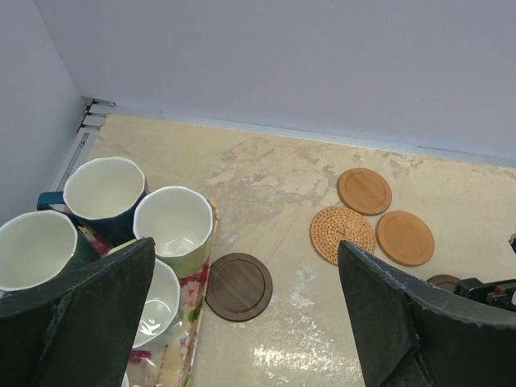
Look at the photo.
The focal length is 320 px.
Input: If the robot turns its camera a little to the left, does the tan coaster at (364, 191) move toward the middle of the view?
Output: no
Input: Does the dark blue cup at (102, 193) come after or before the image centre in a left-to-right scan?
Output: before
